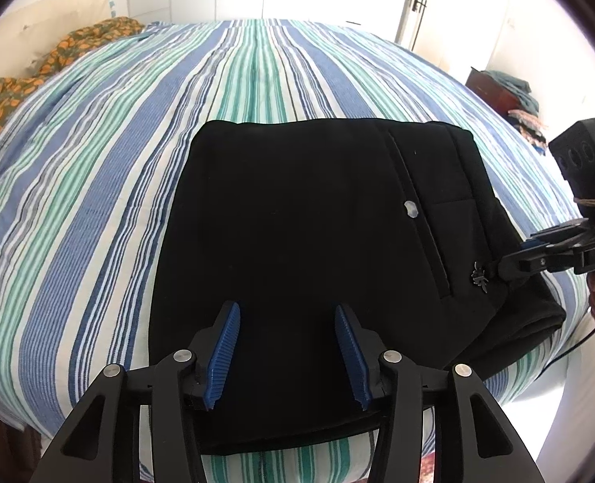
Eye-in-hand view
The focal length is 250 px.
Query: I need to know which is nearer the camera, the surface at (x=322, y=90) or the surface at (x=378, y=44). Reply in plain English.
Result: Looking at the surface at (x=322, y=90) and the surface at (x=378, y=44), what sits nearer the lens is the surface at (x=322, y=90).
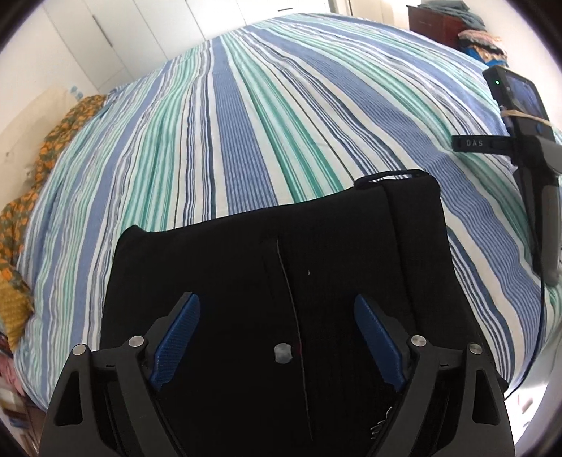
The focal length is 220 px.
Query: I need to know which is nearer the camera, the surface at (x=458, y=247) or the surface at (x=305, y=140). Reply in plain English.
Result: Looking at the surface at (x=458, y=247) and the surface at (x=305, y=140), what sits nearer the lens is the surface at (x=458, y=247).
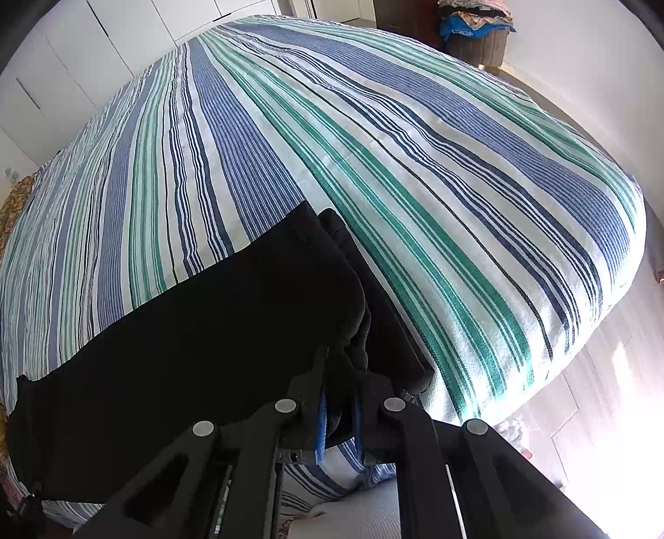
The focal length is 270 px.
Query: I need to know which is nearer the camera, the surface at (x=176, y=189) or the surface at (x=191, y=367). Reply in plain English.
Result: Looking at the surface at (x=176, y=189) and the surface at (x=191, y=367), what sits nearer the lens is the surface at (x=191, y=367).
